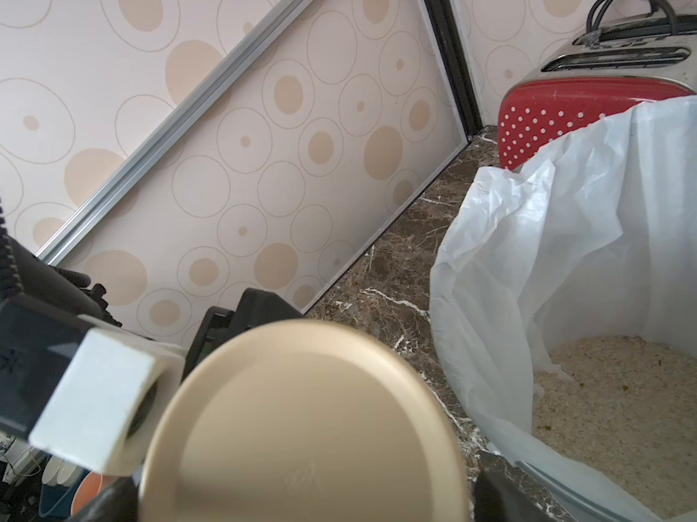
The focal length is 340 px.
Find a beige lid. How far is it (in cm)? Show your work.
Pixel: (307, 492)
Edge pixels: (145, 462), (463, 462)
Span in the image = 463 - 145 = 318 px
Actual span ≈ 7.7 cm
Distance = focal length × actual span / span in the image = 340 × 7.7 / 318 = 8.2 cm
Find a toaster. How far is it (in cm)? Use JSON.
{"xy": [665, 55], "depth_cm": 37.6}
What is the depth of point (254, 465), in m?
0.09
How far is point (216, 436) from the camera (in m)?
0.09
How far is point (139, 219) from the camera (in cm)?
60.8
